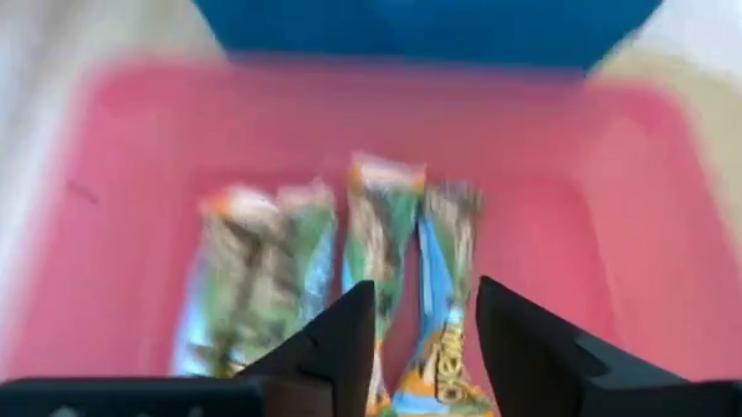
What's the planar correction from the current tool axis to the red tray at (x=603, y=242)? Right 107 millimeters / down 29 millimeters
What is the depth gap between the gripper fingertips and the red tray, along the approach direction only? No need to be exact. Around 105 millimeters
